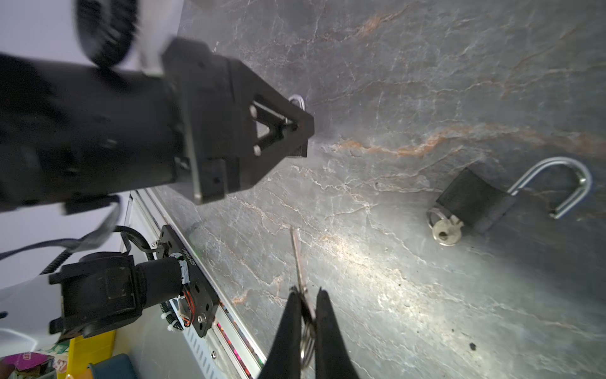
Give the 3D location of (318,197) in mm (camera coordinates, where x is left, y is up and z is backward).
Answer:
(-13, -14, -216)

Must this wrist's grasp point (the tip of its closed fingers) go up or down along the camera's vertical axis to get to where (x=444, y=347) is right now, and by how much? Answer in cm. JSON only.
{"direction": "down", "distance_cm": 5.9}

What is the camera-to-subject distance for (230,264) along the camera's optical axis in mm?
298

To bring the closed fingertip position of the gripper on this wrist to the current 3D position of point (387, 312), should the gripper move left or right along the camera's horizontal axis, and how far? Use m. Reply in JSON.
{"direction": "right", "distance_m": 0.067}

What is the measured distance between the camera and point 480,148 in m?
0.143

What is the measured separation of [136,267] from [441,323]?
36.4 centimetres

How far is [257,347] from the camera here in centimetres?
26.1

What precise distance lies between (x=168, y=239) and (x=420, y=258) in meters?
0.419

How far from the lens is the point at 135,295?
0.274 m

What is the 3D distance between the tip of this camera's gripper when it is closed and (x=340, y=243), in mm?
111

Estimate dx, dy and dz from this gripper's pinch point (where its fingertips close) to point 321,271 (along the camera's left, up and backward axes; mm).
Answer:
(-16, -32, -117)

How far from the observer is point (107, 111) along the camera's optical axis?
0.091 metres

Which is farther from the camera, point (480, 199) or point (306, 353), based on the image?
point (480, 199)

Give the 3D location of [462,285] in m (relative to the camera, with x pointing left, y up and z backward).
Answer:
(-0.107, -0.066, -0.146)

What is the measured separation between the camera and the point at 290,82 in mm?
243

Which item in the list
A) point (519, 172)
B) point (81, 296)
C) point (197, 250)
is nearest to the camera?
point (519, 172)

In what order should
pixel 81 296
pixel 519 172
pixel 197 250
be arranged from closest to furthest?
pixel 519 172 < pixel 81 296 < pixel 197 250

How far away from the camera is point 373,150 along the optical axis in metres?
0.185

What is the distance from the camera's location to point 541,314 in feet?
0.406

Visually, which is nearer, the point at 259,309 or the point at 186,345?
the point at 259,309

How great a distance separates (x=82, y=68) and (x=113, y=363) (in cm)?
66.0

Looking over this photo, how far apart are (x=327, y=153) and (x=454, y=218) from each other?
4.55 inches

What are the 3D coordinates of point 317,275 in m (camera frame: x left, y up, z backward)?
(-0.011, -0.087, -0.214)

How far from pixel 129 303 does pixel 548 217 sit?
1.332 ft

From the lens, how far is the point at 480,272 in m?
0.140

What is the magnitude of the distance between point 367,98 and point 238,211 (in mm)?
208

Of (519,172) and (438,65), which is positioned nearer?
(519,172)
